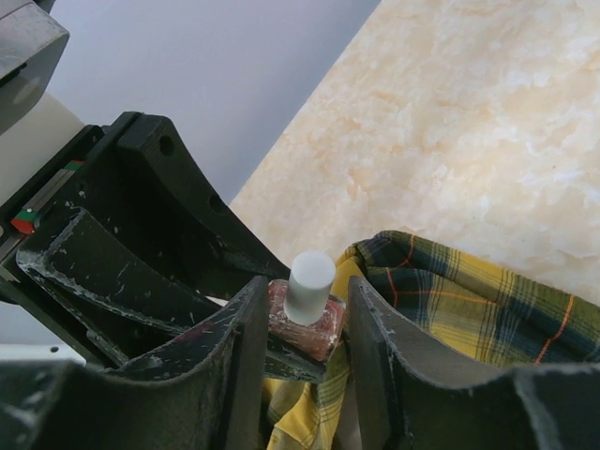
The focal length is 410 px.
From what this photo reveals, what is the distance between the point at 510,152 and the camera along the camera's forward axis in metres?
0.378

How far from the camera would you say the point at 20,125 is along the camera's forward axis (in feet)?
0.435

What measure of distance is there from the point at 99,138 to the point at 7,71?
0.066 m

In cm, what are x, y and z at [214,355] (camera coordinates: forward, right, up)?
(7.8, -1.6, -2.5)

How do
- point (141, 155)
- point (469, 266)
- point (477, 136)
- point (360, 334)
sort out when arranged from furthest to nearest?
1. point (477, 136)
2. point (469, 266)
3. point (141, 155)
4. point (360, 334)

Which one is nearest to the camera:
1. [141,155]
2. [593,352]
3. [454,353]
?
[454,353]

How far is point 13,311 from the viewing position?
636 millimetres

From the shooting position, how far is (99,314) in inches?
5.68

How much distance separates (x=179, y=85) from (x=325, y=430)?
0.518 meters

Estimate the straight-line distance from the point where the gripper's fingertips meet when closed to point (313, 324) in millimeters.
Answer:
23

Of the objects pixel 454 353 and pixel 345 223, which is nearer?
pixel 454 353

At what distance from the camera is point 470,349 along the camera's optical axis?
0.931ft

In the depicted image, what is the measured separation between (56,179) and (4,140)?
0.018m

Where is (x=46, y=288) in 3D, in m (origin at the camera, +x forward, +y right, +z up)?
(0.127, -0.077, -0.019)

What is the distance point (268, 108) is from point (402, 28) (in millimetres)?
250

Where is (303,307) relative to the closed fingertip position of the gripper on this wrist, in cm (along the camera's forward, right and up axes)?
(0.1, -0.2, -0.9)

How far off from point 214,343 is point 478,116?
417mm

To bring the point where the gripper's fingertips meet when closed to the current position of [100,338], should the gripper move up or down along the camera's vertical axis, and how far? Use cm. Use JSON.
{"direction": "down", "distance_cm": 2.0}

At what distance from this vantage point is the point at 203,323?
3.92 inches

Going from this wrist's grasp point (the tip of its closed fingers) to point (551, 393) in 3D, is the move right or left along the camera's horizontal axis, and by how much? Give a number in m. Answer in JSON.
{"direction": "right", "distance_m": 0.017}

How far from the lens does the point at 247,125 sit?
0.692 meters

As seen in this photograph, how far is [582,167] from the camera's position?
1.077ft

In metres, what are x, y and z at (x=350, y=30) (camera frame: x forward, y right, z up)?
(0.700, 0.088, 0.338)

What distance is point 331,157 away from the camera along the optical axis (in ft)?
1.804

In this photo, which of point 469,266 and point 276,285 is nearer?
point 276,285

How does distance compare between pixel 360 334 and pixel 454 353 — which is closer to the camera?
pixel 454 353

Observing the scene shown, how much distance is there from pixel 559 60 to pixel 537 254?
0.204m
